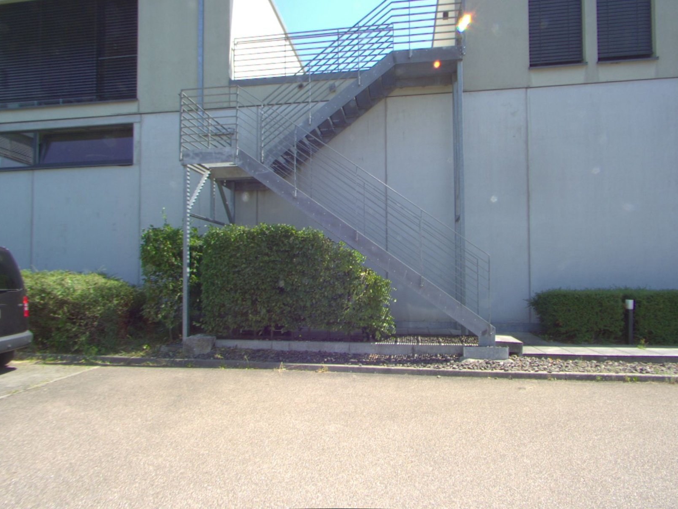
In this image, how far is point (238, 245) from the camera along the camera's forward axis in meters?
6.91

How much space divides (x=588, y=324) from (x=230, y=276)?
6.11 m

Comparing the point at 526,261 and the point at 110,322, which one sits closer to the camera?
the point at 110,322

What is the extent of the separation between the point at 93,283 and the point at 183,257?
62.6 inches

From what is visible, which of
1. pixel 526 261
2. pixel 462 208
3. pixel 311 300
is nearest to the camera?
pixel 311 300

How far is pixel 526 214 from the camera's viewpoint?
8.46 metres

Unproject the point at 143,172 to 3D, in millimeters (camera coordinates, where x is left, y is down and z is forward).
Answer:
(4607, -1848, 9807)

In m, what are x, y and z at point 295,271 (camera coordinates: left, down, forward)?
(0.70, 0.27, 6.73)

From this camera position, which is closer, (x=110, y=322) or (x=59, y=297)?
(x=59, y=297)

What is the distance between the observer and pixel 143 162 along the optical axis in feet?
32.3

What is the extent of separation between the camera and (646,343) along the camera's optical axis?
699cm

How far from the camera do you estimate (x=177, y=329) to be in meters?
7.63

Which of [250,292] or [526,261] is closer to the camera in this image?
[250,292]

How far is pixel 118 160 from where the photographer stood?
33.0ft

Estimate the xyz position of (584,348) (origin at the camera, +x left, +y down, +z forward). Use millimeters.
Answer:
(-4002, 1479, 6769)

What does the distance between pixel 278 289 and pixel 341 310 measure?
1.15 m

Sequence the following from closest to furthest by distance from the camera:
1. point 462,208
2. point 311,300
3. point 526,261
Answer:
point 311,300 → point 462,208 → point 526,261

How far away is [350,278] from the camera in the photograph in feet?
22.7

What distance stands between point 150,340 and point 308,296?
3.00 metres

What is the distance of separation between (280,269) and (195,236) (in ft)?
7.62

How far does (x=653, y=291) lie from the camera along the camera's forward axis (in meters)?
7.89

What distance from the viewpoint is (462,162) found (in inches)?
304

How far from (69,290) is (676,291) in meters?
10.3
